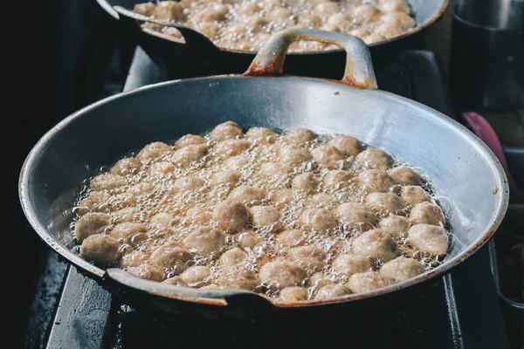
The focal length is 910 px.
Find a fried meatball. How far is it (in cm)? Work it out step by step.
Position in the image: (281, 274)
Edges: (258, 275), (306, 274)
Size in the image = √((306 - 258)² + (275 - 274)²) = 48 px
Actual size ≈ 3.5 cm
Distance from the camera = focal length · actual size / size in the image = 910 · 3.5 / 48 = 66.4 cm
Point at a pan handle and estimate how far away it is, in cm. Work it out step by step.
Position in the image: (180, 290)
Edges: (103, 278), (272, 303)
Size in the image = √((272 - 103)² + (303 - 278)²) = 171 px
Actual size ≈ 10.9 cm
Distance from the camera = focal length · actual size / size in the image = 910 · 10.9 / 171 = 58.0 cm
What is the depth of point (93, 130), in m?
0.799
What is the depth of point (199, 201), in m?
0.768
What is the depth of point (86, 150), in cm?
79.6
